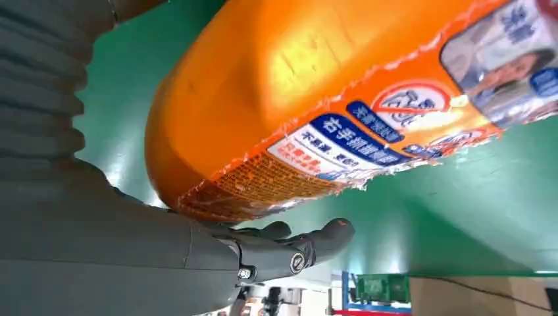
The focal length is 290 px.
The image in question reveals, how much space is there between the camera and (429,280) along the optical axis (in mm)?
642

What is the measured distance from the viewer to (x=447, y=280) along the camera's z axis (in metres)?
0.61

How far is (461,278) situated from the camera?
0.60 metres

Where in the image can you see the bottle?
(316,85)
